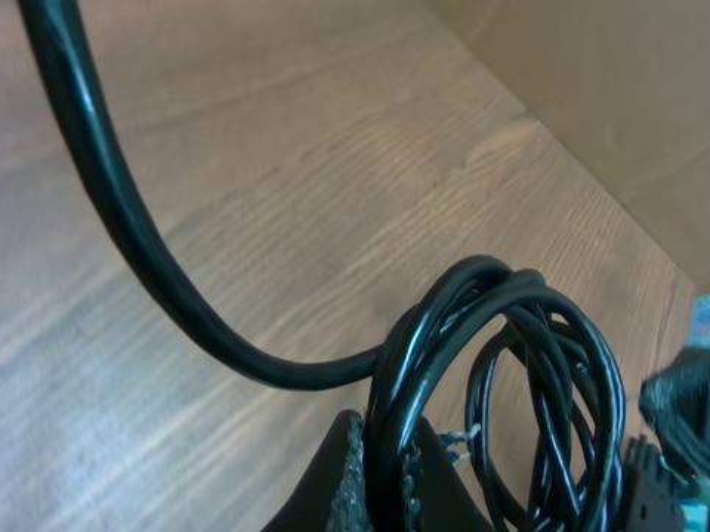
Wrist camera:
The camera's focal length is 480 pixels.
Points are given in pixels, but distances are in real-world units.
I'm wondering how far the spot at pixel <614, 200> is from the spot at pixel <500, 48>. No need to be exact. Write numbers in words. thirty-two centimetres
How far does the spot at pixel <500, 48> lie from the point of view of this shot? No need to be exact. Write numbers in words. seventy-seven centimetres
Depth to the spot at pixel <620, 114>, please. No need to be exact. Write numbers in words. seventy-two centimetres
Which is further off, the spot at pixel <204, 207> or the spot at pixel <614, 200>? the spot at pixel <614, 200>
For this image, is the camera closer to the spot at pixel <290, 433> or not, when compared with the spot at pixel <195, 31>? yep
